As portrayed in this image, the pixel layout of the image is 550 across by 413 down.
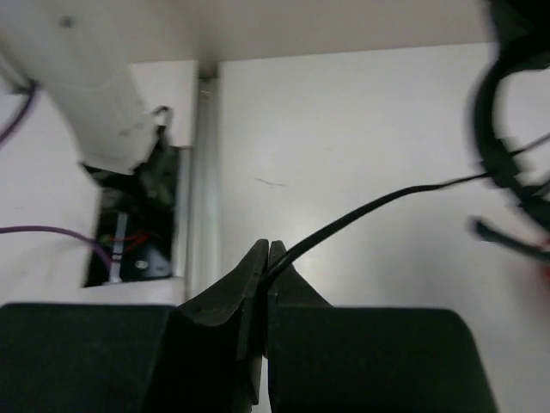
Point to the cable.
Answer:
(376, 204)

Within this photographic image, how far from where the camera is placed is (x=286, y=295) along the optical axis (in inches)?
3.32

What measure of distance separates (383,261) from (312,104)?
27.7 cm

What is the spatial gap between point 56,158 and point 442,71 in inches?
25.24

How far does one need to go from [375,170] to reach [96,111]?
1.178 feet

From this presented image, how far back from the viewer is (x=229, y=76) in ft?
1.92

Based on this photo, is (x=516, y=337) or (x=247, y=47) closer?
(x=516, y=337)

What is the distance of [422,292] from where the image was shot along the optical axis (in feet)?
1.32

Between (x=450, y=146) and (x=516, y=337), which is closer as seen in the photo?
(x=516, y=337)

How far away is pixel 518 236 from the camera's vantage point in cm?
43.2

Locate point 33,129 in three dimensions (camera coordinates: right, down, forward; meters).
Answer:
(-0.397, -0.119, 0.532)

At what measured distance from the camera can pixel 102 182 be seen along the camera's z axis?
33.4 centimetres

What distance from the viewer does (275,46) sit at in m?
0.58

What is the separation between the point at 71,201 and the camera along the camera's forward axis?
46.9 centimetres

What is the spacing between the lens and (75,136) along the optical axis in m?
0.29

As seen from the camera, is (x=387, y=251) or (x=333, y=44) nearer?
(x=387, y=251)

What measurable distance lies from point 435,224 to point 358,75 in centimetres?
29.0

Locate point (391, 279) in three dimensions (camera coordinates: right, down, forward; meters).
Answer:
(0.133, 0.092, 0.411)
